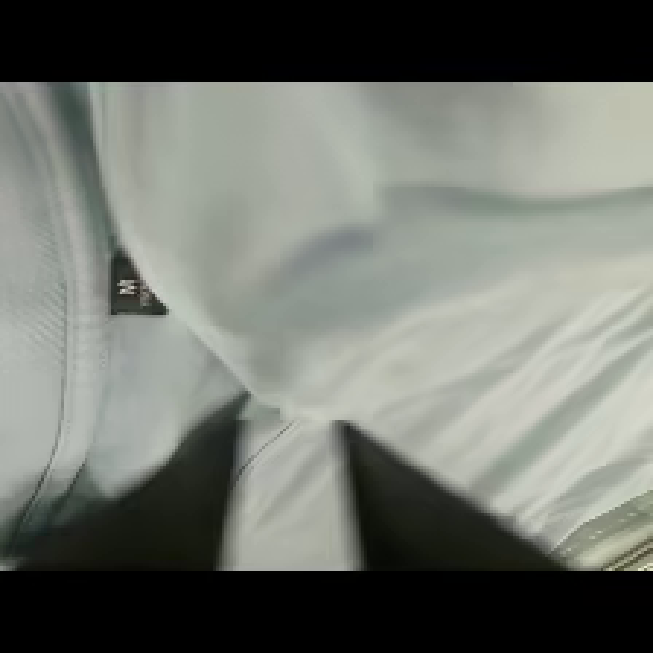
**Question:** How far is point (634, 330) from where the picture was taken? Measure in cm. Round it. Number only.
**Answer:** 35

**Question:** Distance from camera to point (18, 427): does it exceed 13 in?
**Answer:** No

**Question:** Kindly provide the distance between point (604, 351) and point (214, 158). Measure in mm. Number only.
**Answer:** 245

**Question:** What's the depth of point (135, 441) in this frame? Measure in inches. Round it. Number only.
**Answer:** 9

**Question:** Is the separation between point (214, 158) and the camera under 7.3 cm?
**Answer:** No

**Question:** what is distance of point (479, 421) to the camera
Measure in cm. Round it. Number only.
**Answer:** 32

